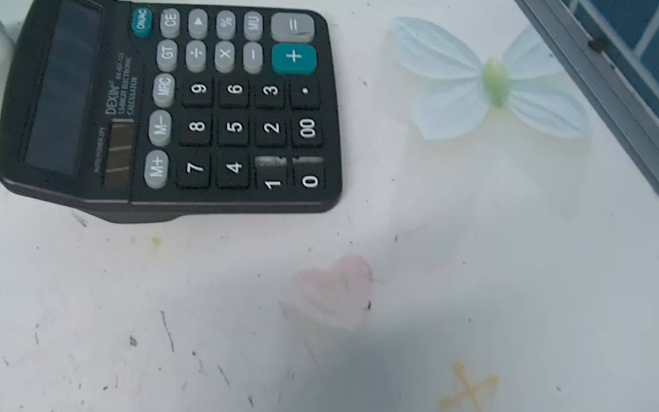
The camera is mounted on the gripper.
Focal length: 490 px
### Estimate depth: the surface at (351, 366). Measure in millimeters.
196mm

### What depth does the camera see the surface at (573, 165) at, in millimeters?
253mm

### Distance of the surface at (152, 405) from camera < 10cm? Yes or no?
no

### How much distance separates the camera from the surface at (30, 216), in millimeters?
232mm

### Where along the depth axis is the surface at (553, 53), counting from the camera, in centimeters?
31.2cm

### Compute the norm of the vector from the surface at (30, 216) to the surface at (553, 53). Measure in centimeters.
30.2cm

